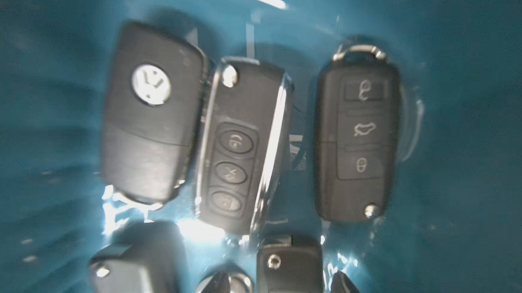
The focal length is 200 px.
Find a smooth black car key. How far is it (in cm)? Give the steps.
Pixel: (291, 289)
Edges: (256, 284), (323, 284)
Span in pixels = 323 - 256 = 67 px
Physical span: about 3.4 cm
Depth = focal length * physical span / span in pixels = 200 * 3.4 / 67 = 10.1 cm
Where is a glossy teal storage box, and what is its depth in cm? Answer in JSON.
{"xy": [497, 130], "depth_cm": 6.5}
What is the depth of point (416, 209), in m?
0.089
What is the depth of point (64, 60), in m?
0.070
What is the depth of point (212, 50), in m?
0.087
